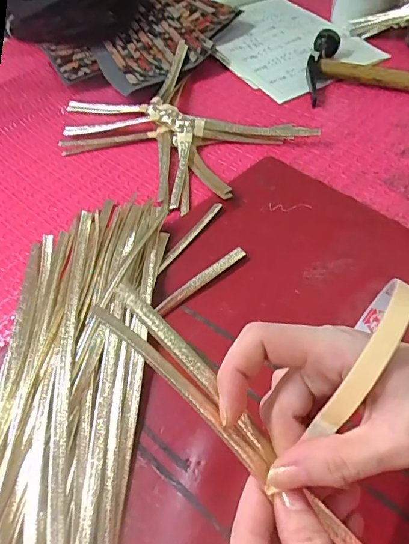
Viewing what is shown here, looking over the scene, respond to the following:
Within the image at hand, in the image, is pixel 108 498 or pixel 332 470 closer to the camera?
pixel 332 470

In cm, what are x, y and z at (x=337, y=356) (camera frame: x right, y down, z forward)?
(5.4, 3.4, 17.7)

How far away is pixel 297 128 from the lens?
1.641ft

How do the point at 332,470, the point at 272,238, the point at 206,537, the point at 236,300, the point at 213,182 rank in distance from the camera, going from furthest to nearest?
the point at 213,182
the point at 272,238
the point at 236,300
the point at 206,537
the point at 332,470

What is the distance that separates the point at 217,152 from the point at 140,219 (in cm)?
15.5

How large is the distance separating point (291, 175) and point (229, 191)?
7.1 cm

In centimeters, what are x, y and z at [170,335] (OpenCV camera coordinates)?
(-1.5, 2.9, 19.8)

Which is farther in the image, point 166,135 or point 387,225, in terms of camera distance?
point 166,135

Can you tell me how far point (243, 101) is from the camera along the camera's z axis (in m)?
0.562

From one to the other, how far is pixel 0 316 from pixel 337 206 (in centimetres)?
31.8

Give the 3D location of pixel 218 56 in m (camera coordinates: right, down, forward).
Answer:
(0.019, -0.308, 0.624)

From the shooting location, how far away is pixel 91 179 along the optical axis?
48.6 centimetres

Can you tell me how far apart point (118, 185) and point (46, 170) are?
0.097 m

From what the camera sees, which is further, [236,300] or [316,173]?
[316,173]

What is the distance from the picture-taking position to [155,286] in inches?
14.05

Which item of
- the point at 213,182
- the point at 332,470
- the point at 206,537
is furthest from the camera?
the point at 213,182

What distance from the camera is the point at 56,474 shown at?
25.0 centimetres

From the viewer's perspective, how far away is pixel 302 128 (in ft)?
1.631

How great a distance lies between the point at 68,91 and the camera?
1.932 feet

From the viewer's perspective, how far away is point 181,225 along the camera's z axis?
40.8 centimetres

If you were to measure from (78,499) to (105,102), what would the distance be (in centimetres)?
49.3

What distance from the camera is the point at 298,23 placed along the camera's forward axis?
662mm

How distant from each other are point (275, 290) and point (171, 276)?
0.087m
